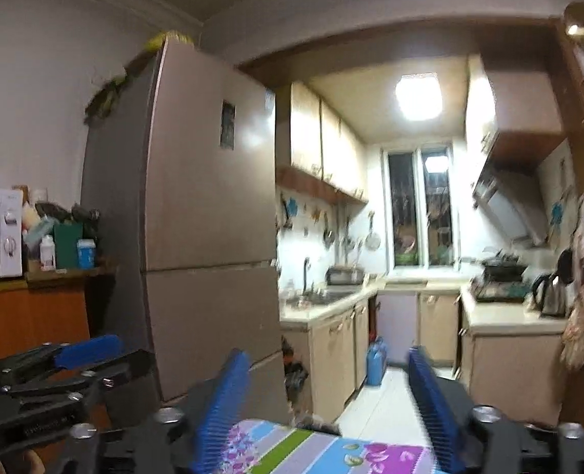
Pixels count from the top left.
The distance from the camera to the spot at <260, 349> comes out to 1.06 metres.
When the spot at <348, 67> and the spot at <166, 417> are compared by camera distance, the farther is the spot at <348, 67>.
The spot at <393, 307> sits 2.73 metres from the camera.
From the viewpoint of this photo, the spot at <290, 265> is 2.54 metres away.
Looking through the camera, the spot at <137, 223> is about 0.77 metres away.
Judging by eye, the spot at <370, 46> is 1.24 metres from the camera.
